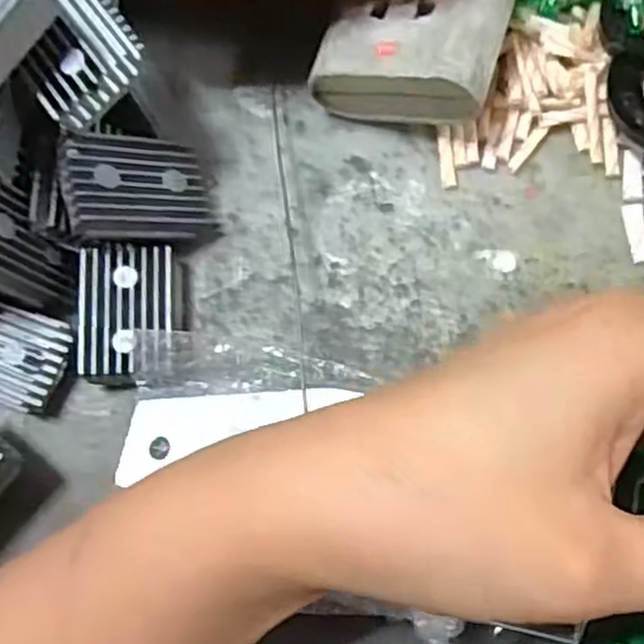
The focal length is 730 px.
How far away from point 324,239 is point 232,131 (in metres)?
0.057

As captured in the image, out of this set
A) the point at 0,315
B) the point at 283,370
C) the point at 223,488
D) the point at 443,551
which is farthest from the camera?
the point at 0,315

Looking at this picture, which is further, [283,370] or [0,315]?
[0,315]

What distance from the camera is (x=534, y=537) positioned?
5.21 inches

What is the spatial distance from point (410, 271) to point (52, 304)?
130 millimetres

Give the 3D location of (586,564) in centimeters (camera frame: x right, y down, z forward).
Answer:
(5.1, 4.6, 13.1)

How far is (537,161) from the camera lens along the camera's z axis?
264mm

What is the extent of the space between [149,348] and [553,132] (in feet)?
0.529

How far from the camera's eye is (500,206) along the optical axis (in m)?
0.262

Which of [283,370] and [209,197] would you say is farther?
[209,197]

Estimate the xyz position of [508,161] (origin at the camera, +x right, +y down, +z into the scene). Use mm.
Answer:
(68, -56, 265)

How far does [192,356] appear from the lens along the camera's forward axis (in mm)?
249

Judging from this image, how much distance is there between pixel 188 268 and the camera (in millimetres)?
275

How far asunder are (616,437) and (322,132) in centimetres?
18.0

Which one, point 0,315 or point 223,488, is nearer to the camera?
point 223,488

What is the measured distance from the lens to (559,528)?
0.132 meters

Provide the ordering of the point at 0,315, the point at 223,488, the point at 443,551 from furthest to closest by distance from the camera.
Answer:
the point at 0,315 → the point at 223,488 → the point at 443,551

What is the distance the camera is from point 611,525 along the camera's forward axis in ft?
0.453

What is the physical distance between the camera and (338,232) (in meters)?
0.271

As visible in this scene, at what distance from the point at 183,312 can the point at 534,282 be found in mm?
124

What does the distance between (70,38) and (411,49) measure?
4.09 inches

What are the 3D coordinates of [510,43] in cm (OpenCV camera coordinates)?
(7.0, -9.9, 27.3)

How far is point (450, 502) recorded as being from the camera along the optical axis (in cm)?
13.7
